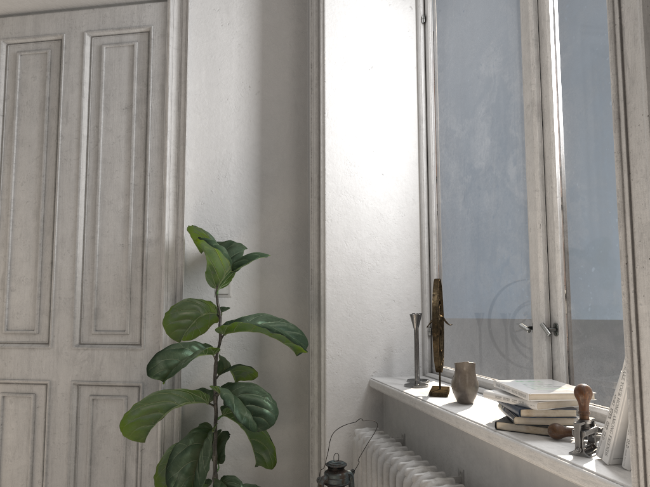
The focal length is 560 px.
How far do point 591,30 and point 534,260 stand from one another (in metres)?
0.68

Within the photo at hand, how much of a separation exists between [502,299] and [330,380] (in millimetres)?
861

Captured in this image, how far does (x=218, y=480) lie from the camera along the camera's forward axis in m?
2.22

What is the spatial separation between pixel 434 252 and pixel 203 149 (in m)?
1.24

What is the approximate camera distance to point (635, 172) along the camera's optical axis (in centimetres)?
75

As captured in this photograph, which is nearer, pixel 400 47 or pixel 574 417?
pixel 574 417

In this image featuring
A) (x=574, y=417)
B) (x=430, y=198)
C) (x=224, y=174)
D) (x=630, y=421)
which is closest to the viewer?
(x=630, y=421)

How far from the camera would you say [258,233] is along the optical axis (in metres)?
2.83

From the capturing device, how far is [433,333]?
6.35 ft

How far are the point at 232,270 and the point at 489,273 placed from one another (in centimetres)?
96

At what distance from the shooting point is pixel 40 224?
2863 millimetres

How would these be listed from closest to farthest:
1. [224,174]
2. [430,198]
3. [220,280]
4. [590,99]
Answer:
[590,99] < [220,280] < [430,198] < [224,174]

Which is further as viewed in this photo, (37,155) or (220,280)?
(37,155)

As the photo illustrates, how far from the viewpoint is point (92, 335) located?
2.77 m

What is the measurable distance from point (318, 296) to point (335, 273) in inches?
5.5

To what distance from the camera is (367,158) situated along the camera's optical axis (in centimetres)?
261

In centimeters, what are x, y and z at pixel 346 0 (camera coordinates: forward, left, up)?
(266, -10, 117)

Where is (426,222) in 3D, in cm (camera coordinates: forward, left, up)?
(261, -47, 12)

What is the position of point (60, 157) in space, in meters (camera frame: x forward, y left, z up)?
(2.87, 1.35, 0.46)

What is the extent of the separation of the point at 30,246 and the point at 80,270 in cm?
32

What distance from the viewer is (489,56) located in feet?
7.05

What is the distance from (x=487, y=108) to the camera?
2.16m

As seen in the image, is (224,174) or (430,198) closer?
(430,198)
